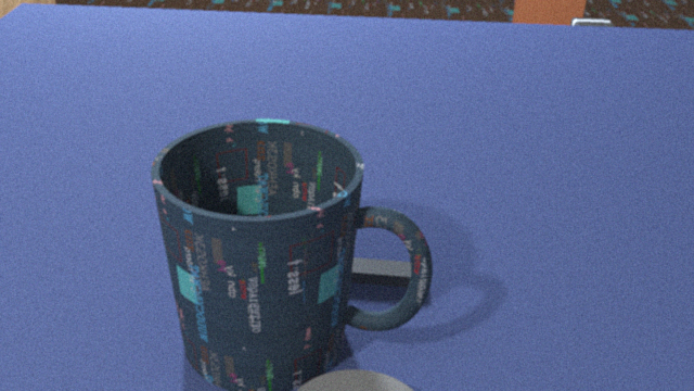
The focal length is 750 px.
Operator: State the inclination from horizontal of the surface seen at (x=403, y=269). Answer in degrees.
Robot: Approx. 0°.
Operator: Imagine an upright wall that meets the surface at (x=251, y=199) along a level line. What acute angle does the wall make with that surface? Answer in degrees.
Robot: Approx. 4°.
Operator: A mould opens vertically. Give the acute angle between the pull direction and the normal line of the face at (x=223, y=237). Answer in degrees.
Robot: Approx. 87°.
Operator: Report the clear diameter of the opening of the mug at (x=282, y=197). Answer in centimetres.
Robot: Approx. 9.0 cm.
